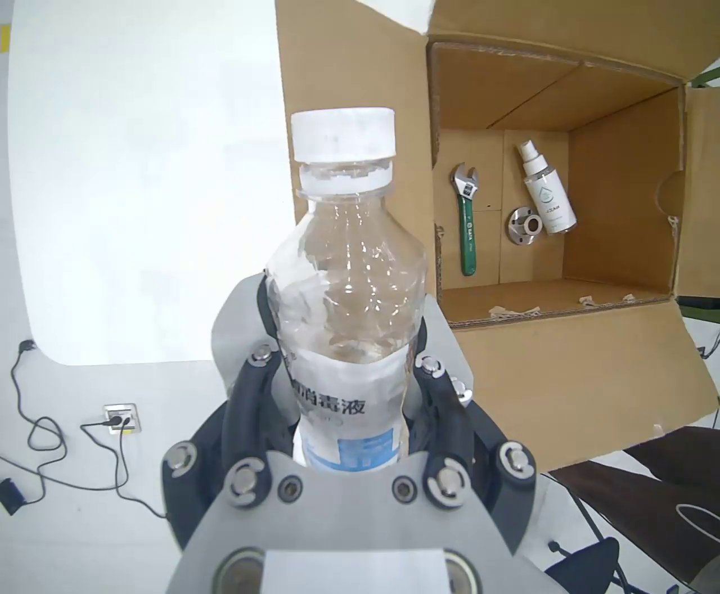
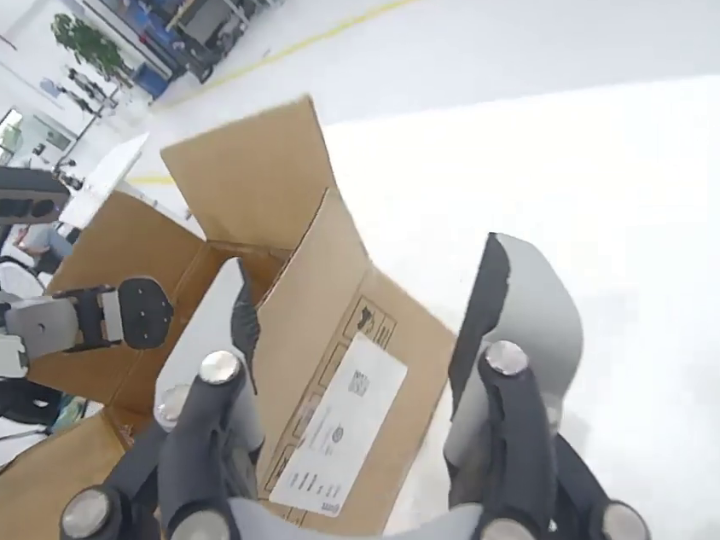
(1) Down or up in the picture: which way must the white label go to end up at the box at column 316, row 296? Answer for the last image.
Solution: up
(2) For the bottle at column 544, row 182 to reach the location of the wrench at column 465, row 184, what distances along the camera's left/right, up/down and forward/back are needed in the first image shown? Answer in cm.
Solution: 10.5 to the left, then 0.2 down, then 0.9 forward
